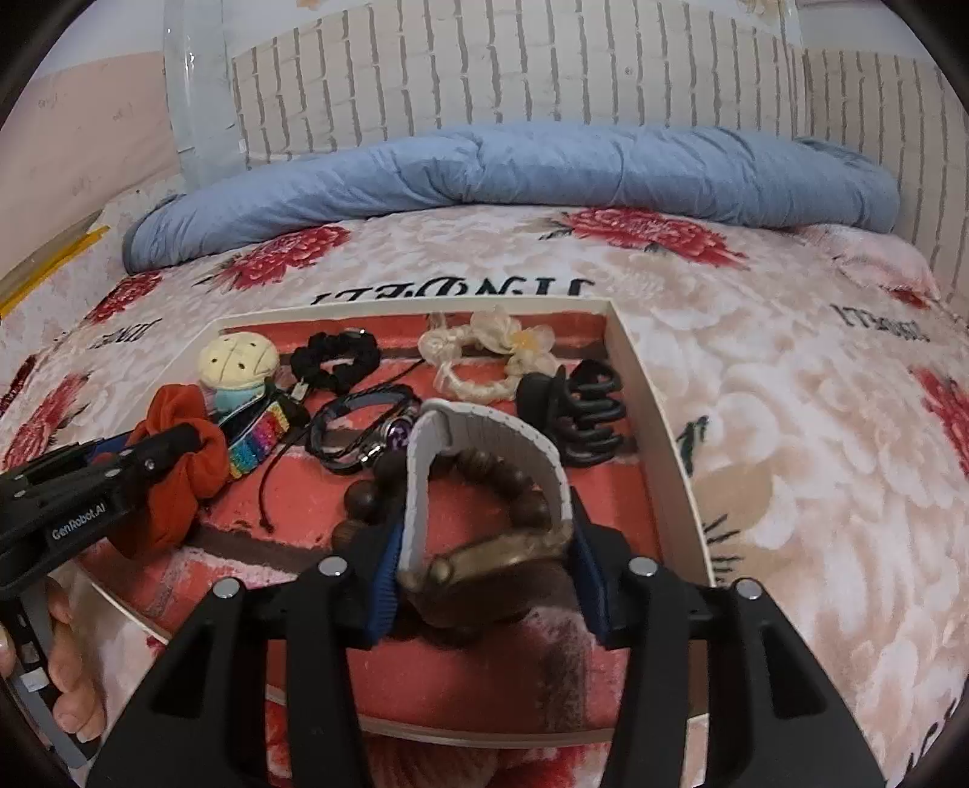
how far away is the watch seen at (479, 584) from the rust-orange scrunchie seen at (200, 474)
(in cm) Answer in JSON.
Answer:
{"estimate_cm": 15.0}
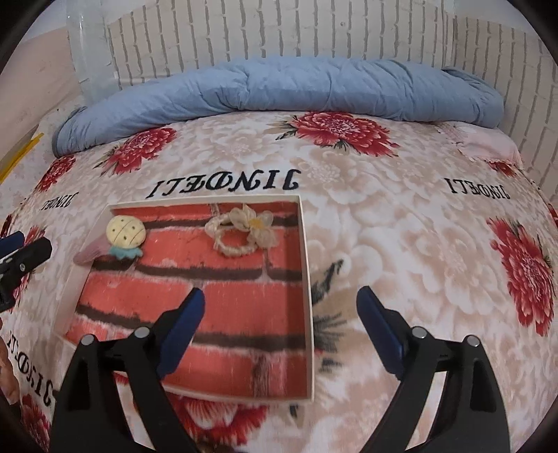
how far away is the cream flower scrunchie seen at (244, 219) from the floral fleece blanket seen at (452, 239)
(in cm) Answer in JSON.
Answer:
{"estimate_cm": 30.6}
